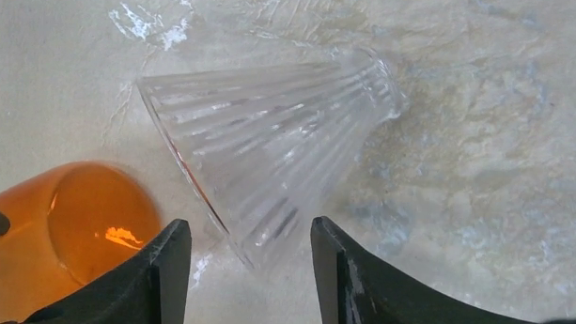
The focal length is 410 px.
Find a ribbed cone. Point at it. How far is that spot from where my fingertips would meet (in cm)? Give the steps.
Where the fingertips would meet: pixel (244, 289), depth ≈ 14.8 cm
Ribbed cone: pixel (267, 127), depth ≈ 19.8 cm
Forward = object depth − fingertip depth = 19.8 − 14.8 = 5.0 cm
Right of the fingertips ≈ 1.1 cm
Down from the fingertips ≈ -7.0 cm
Straight-line distance = √(forward² + right² + down²) = √(5.0² + 1.1² + (-7.0)²) = 8.7 cm
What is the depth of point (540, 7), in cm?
15.4
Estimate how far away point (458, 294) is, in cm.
18.6
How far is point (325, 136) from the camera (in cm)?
19.0
